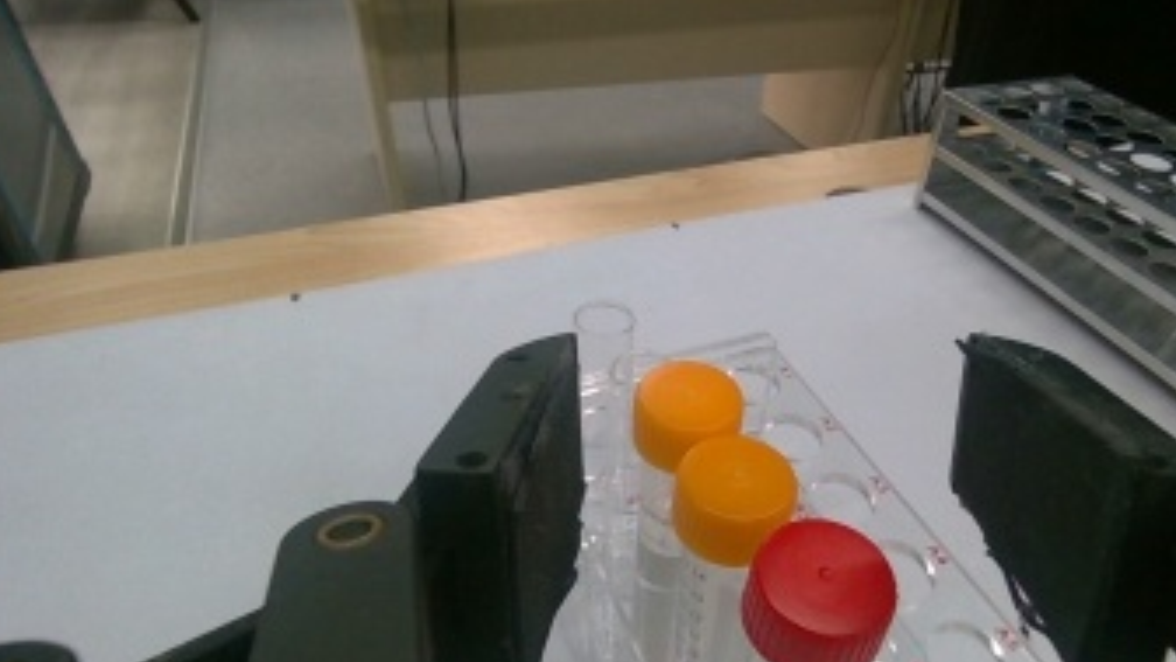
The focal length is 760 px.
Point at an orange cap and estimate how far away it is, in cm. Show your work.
Pixel: (736, 478)
Edges: (683, 544), (771, 449)
Size in the image = √((771 − 683)² + (544 − 449)²) = 129 px
Physical size ≈ 2.2 cm
Depth = focal length × physical size / size in the image = 760 × 2.2 / 129 = 13.0 cm
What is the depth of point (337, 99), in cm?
226.6
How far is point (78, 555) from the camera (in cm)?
23.9
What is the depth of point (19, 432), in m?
0.276
